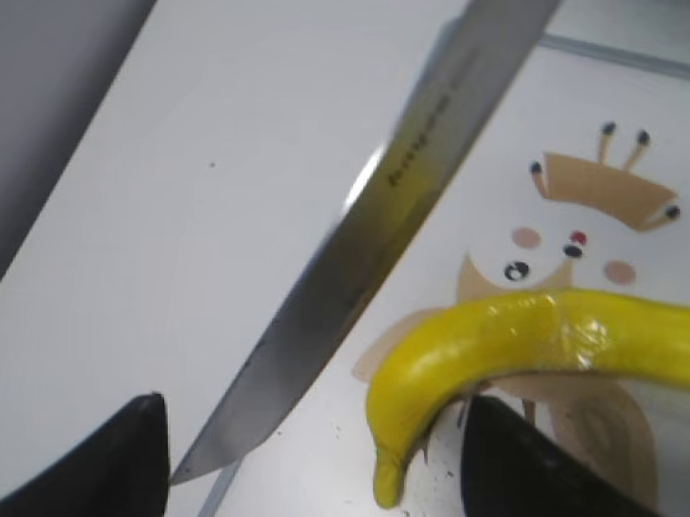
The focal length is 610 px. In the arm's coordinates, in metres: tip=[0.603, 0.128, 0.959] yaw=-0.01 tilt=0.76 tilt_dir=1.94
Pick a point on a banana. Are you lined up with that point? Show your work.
Banana: pixel (561, 329)
Where the gripper would land if lowered straight down: (438, 473)
Error right in the image ≈ 0.057 m
Error up in the image ≈ 0.057 m
Image right, in the arm's axes = (cos(yaw), sin(yaw)) = (cos(-0.01), sin(-0.01)) = (1.000, -0.010)
Image up, in the arm's axes = (-sin(yaw), cos(yaw)) = (0.010, 1.000)
Move = error right × image right + error up × image up = 0.057 × (1.000, -0.010) + 0.057 × (0.010, 1.000) = (0.058, 0.056) m
New position = tip + move = (0.603, 0.128) + (0.058, 0.056) = (0.661, 0.184) m
Length of the move = √(0.058² + 0.056²) = 0.081 m
Lined up (within 0.02 m)? 0.081 ≥ 0.02, so no
